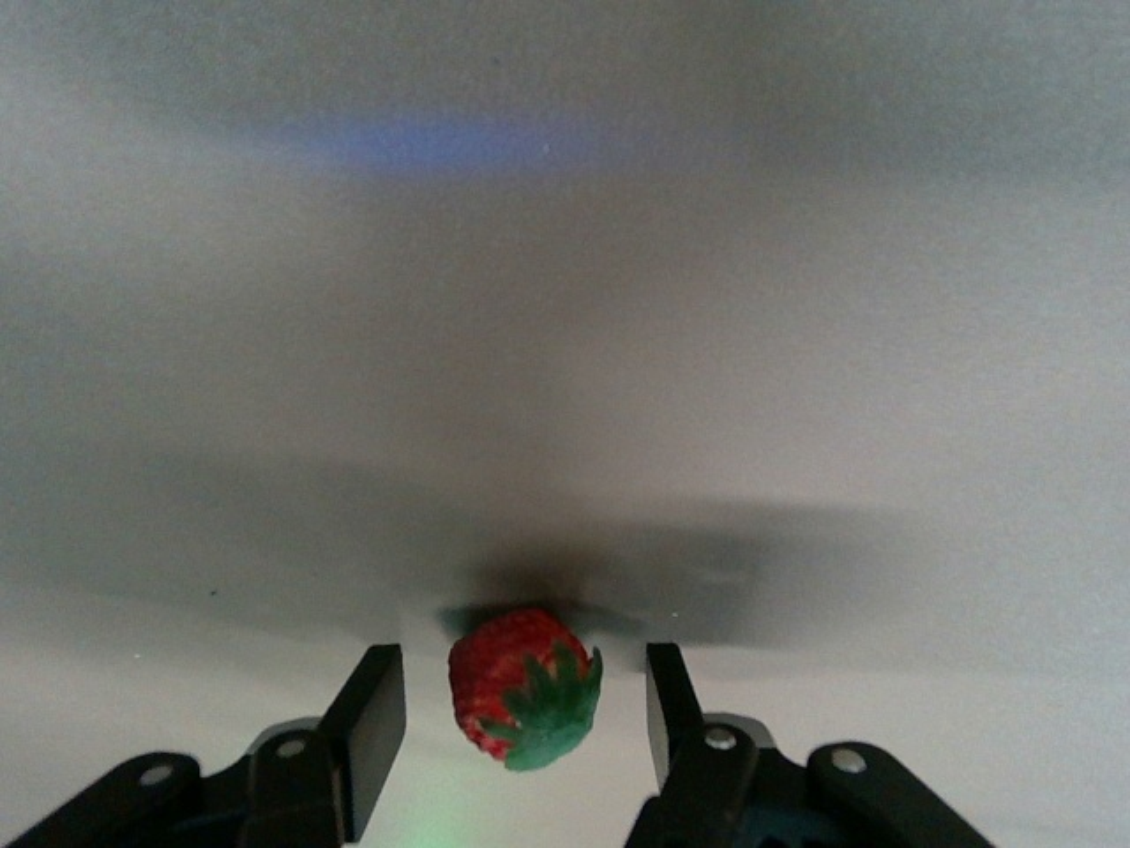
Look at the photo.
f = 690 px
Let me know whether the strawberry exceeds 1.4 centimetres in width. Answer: yes
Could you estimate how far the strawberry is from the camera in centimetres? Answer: 13.9 centimetres
